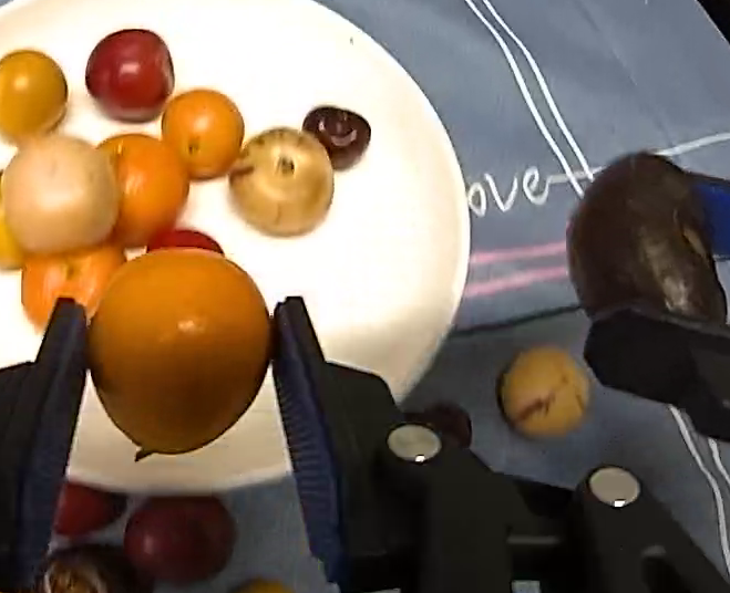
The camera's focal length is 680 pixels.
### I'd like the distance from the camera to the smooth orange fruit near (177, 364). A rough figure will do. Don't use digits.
Four inches

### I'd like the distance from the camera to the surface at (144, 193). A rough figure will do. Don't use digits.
Ten inches

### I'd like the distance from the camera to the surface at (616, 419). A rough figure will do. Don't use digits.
Twelve inches

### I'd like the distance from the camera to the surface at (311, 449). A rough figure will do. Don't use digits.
Four inches

